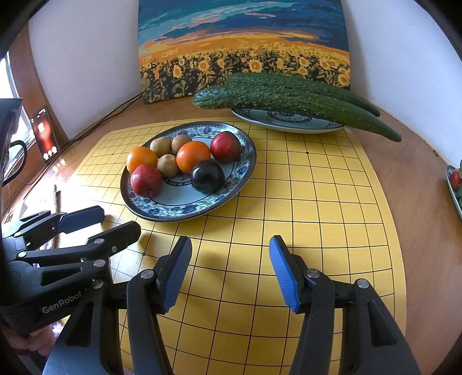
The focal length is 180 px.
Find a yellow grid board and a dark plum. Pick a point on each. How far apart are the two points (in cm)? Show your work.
Yellow grid board: at (318, 202), depth ≈ 14.7 cm
Dark plum: at (207, 176), depth ≈ 14.5 cm
Difference in the image plane ≈ 10.0 cm
Depth difference = 14.7 - 14.5 = 0.2 cm
Distance = √(difference in the image plane² + depth difference²) = √(10.0² + 0.2²) = 10.0 cm
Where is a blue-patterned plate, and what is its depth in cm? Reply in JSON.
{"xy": [228, 190], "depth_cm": 15.2}
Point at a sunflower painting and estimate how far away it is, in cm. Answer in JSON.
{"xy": [242, 46], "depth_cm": 27.6}
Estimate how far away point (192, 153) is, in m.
0.158
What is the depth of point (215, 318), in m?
0.098
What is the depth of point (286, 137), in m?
0.211
